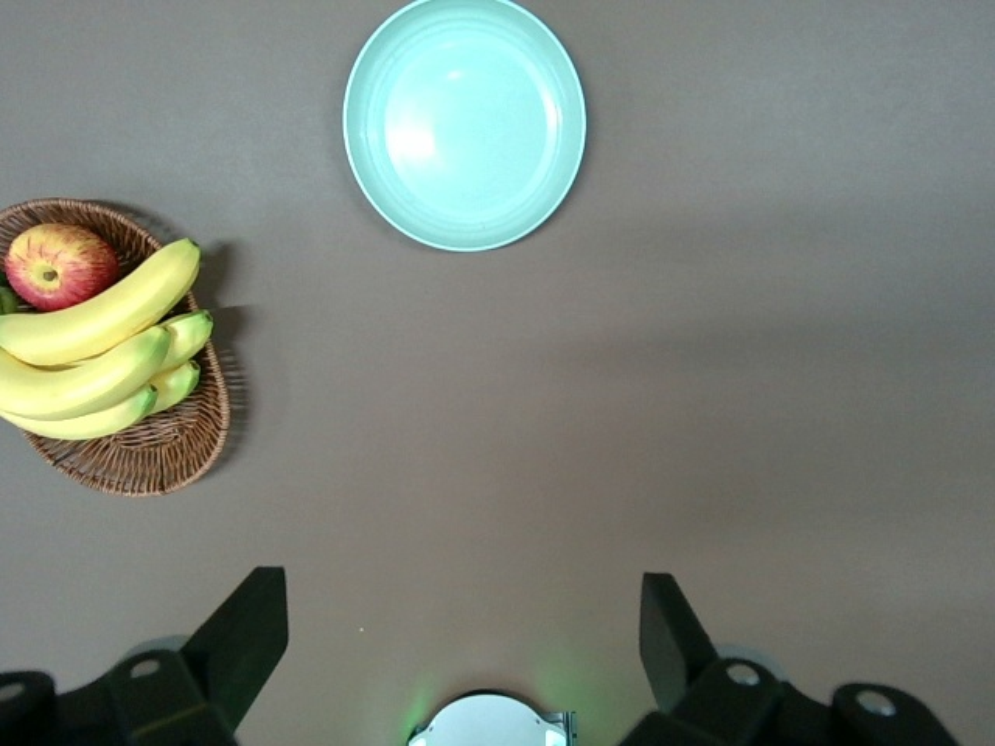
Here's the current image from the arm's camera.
Question: What two moves in the plane at right angles to the fingers would put the TCP in line with the plate @ (464, 120)?
Answer: Move 0.9 inches to the left and 9.9 inches up.

Question: Give the depth of the plate @ (464, 120) relative to the camera.
Answer: About 20.0 inches.

